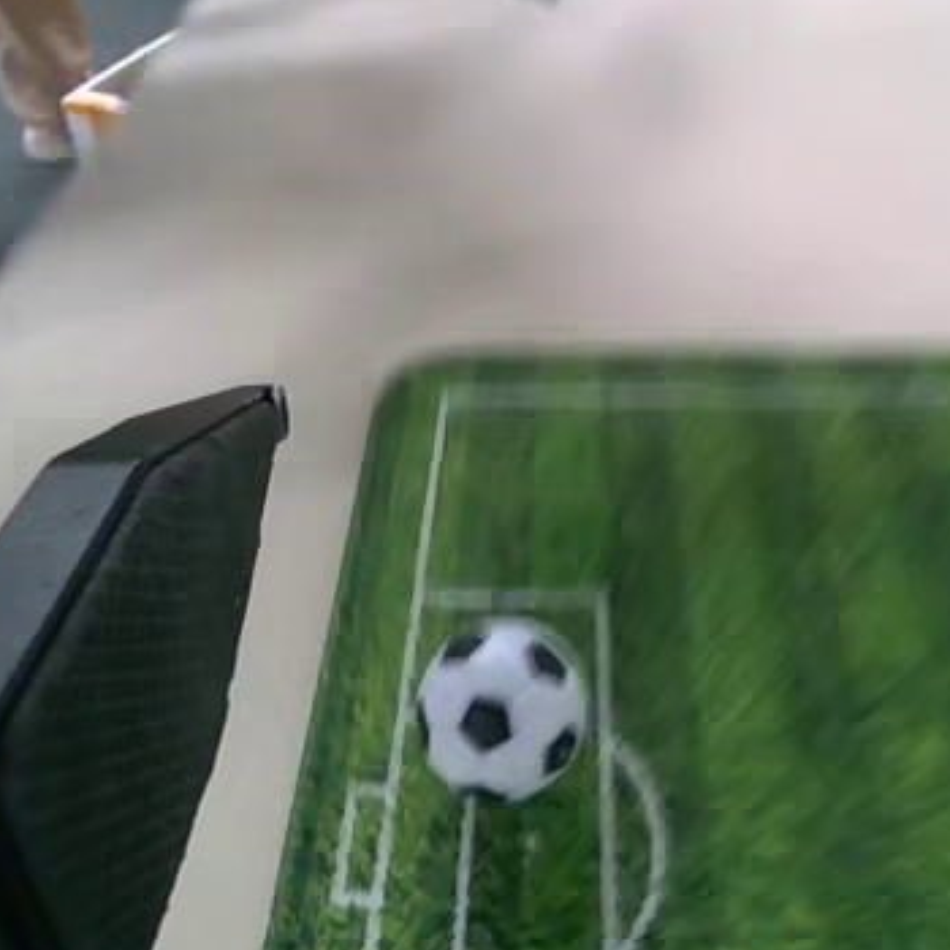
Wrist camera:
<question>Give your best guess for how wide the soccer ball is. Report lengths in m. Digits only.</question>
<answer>0.025</answer>
